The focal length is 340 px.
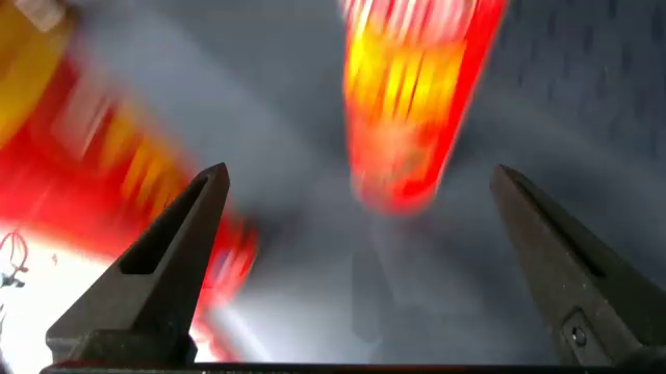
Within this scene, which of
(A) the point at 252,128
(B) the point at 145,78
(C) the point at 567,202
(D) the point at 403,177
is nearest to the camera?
(D) the point at 403,177

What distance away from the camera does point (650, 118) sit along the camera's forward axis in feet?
0.79

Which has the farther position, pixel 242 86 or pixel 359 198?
pixel 242 86

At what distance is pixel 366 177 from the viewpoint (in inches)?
9.02

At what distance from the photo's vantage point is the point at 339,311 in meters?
0.22

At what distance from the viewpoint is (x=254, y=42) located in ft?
1.14

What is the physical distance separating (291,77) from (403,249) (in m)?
0.19

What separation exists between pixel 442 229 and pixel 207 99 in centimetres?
23.4

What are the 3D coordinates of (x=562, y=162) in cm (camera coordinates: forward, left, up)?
(25.4, -17.1, 1.9)

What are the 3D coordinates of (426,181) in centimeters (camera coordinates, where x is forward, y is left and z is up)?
(21.3, -5.8, 0.4)

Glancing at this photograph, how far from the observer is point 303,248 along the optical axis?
24.0 cm

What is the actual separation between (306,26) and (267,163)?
163 mm

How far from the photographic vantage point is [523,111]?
272mm

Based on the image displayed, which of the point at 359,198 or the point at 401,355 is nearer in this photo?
the point at 401,355

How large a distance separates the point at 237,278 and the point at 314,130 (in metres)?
0.13

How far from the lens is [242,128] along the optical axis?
0.975 feet

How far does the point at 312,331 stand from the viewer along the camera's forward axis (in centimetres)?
21.4

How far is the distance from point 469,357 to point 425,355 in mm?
26

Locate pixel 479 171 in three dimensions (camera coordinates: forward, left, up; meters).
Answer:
(0.256, -0.110, 0.012)

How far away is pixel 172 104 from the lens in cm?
31.8

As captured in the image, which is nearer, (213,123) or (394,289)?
(394,289)

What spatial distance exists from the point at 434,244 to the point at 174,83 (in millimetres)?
278

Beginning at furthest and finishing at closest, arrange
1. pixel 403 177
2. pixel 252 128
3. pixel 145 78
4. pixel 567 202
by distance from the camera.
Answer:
pixel 145 78 > pixel 252 128 > pixel 567 202 > pixel 403 177
